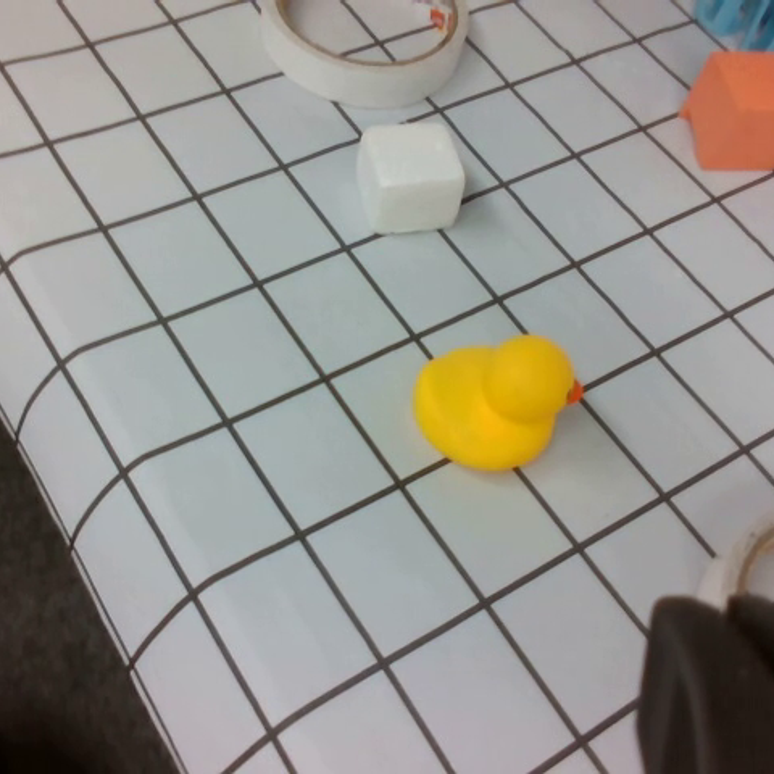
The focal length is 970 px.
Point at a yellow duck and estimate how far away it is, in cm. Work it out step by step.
Pixel: (494, 405)
Endpoints: (418, 423), (583, 387)
Span in the image = √((583 - 418)² + (423 - 387)²) = 169 px
Physical span ≈ 5.8 cm
Distance from the camera = focal length · physical span / span in the image = 970 · 5.8 / 169 = 33.3 cm
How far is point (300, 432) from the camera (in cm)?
34.5
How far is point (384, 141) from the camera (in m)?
0.387
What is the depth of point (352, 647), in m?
0.306
